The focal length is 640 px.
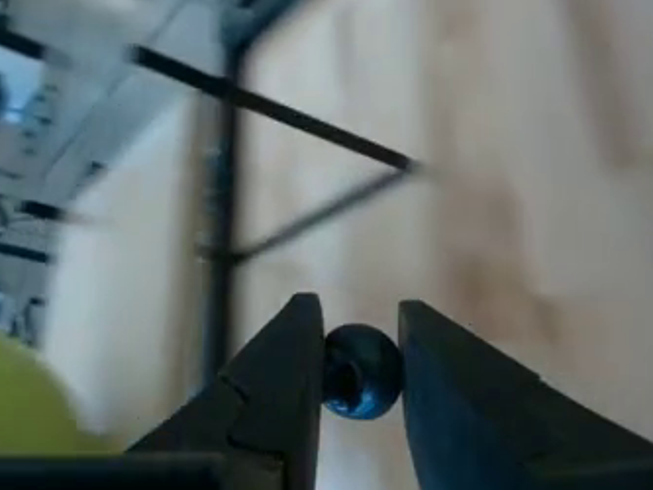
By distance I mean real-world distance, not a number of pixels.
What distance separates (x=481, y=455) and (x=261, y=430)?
0.077ft

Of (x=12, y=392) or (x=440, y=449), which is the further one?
(x=12, y=392)

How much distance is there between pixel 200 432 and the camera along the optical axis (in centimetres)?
6.3

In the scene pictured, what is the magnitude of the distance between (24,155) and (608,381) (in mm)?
5134

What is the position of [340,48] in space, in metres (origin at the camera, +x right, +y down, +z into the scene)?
(0.010, -0.152, 0.482)

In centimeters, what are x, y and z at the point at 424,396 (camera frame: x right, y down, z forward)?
(1.3, 2.1, 8.8)

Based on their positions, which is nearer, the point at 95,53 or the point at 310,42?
the point at 310,42

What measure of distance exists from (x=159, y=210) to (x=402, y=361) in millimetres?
212

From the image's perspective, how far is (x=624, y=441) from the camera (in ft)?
0.207

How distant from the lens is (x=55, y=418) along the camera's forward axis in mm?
245

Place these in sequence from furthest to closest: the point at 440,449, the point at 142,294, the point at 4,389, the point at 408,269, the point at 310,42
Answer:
1. the point at 310,42
2. the point at 408,269
3. the point at 142,294
4. the point at 4,389
5. the point at 440,449

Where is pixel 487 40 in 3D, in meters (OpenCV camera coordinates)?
(0.091, -0.117, 0.359)

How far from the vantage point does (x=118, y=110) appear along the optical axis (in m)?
3.816

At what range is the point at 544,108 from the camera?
31.6 cm

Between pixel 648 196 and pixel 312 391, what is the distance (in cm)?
23.1

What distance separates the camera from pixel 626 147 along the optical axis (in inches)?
10.83

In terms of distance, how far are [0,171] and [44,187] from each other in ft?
1.036

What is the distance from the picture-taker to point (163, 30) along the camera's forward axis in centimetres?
354.6

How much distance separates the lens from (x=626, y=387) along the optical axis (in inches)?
9.93

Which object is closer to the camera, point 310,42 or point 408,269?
point 408,269

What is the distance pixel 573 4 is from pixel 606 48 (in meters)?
0.036

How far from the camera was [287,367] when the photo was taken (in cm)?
7.9

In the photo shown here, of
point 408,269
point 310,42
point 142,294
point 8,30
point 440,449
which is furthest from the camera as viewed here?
point 8,30
